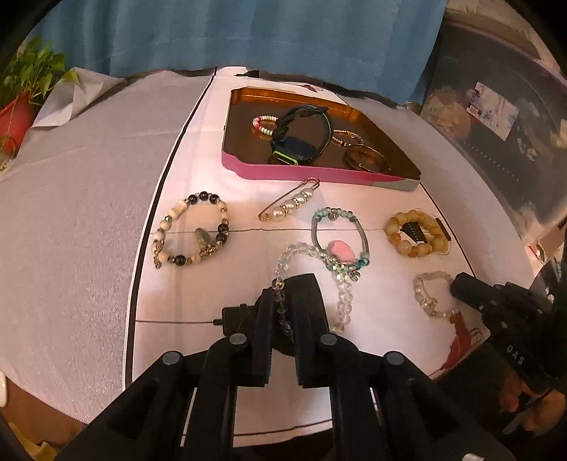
sensor-to-pearl safety pin distance: 18.3 centimeters
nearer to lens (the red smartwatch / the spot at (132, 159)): no red smartwatch in view
camera depth of the smartwatch: 21.5 centimeters
the spot at (261, 181) camera depth: 19.6 centimeters
the spot at (313, 112) observed depth: 17.8 centimeters
distance from camera to the pink tray at (319, 173): 20.2 centimeters
